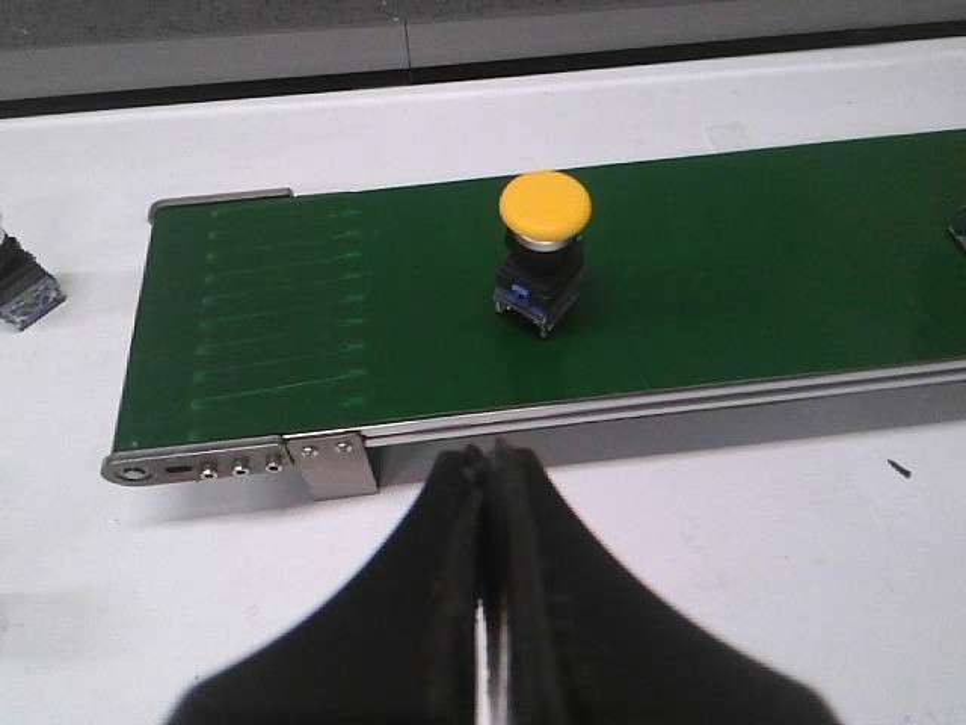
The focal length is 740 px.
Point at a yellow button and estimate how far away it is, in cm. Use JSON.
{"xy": [545, 204], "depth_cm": 30.2}
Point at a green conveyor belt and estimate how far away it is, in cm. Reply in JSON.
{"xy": [329, 310], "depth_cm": 36.9}
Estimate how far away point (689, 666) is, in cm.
6.4
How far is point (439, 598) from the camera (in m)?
0.076
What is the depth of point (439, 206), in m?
0.408
